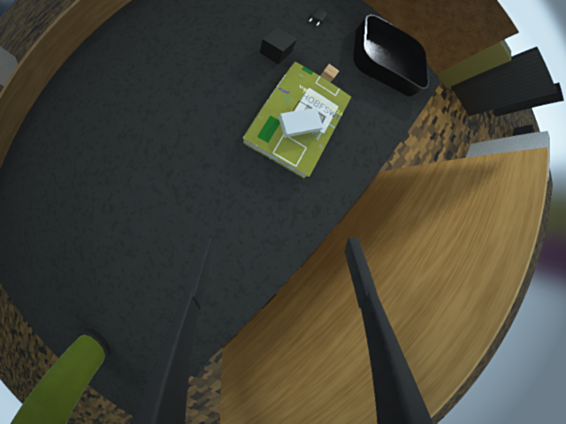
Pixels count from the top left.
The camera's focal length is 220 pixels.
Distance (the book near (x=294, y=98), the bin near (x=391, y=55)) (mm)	331
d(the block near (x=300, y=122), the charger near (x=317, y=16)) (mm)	309
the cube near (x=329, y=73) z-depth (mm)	365
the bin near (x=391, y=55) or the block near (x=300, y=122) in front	block
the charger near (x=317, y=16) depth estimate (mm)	364
